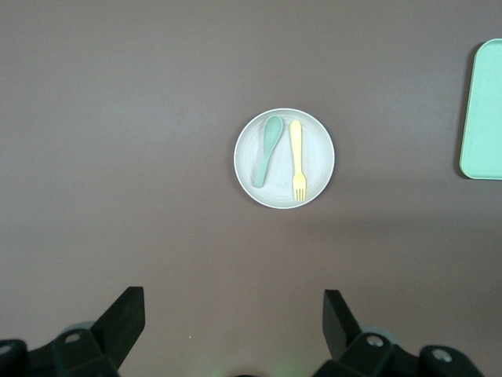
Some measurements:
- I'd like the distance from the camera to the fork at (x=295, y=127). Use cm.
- The fork at (x=295, y=127) sits about 61.0 cm away.
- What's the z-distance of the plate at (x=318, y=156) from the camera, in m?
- I'd say 0.622 m.
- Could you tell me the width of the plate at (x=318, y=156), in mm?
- 204 mm wide.
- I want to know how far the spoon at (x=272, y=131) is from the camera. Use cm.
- 61.2 cm.
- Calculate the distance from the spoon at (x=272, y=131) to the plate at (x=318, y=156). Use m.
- Around 0.106 m, point to point.
